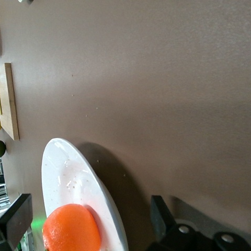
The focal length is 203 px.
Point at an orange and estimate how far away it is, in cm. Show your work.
Location: (71, 230)
Edges: (42, 227), (99, 227)
Size in the image = 99 - 42 = 57 px
Real size ≈ 6.4 cm
Depth = focal length × real size / size in the image = 203 × 6.4 / 57 = 22.8 cm
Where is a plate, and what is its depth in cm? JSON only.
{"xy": [62, 173], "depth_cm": 29.5}
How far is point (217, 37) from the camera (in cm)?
10.7
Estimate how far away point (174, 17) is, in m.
0.127
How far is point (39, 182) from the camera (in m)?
0.495
